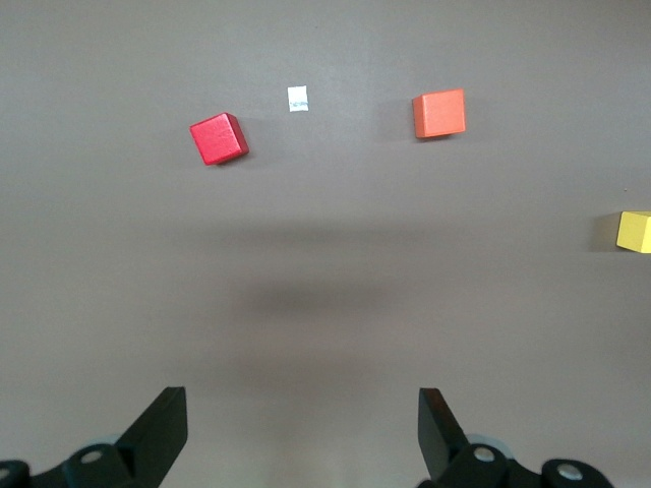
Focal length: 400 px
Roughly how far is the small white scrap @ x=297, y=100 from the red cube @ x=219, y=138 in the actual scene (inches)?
4.5 in or so.

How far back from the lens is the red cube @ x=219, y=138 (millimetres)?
It's roughly 472 mm from the lens.

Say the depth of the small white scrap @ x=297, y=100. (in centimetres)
Maybe 50.4 cm.

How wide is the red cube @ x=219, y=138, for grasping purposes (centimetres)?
My estimate is 5.7 cm.

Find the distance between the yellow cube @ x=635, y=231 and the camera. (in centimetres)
52.8 cm or so.

